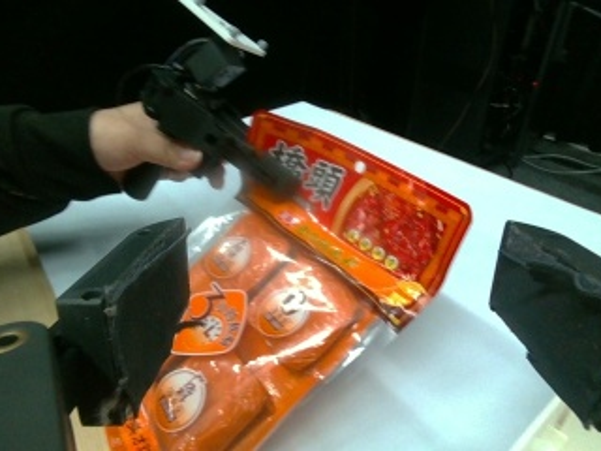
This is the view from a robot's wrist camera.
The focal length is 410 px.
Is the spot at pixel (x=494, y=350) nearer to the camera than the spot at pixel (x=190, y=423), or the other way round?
the spot at pixel (x=190, y=423)
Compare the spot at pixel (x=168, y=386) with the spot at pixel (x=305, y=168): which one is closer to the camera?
the spot at pixel (x=168, y=386)
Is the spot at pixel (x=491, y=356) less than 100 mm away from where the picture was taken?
no
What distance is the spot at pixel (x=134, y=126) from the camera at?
about 312 mm
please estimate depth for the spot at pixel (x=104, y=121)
about 316 mm
